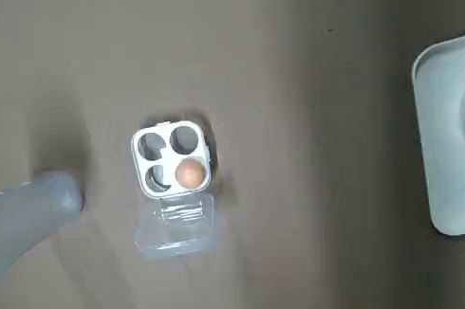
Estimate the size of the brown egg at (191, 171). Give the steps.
Actual size ≈ 4.0 cm
Opposite edges: (182, 186), (198, 161)
Size in the image = √((198 − 182)² + (186 − 161)²) = 30 px
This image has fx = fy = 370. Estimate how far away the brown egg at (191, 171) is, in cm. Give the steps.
Depth = focal length × actual size ÷ size in the image = 370 × 4.0 ÷ 30 = 49.3 cm
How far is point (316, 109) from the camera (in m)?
0.511
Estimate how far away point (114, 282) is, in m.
0.609
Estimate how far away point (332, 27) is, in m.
0.483
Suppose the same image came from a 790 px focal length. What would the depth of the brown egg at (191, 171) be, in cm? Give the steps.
Depth = focal length × actual size ÷ size in the image = 790 × 4.0 ÷ 30 = 105.3 cm
